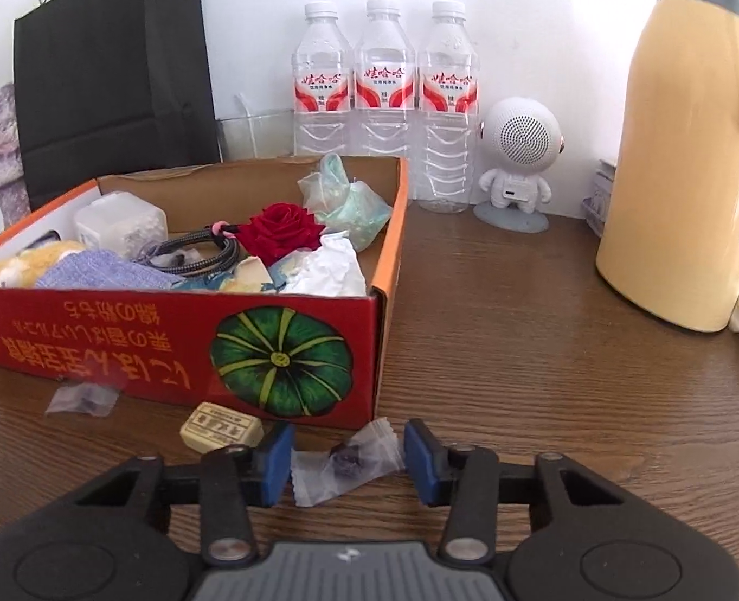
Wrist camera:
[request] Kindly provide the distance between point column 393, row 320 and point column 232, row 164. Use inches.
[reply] 8.4 in
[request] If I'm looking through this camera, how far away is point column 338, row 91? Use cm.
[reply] 35.7 cm
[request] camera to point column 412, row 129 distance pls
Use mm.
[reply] 373 mm
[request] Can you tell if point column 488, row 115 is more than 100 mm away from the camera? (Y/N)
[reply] Y
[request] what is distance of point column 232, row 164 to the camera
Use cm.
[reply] 33.6 cm
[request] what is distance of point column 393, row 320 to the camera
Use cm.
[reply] 24.7 cm
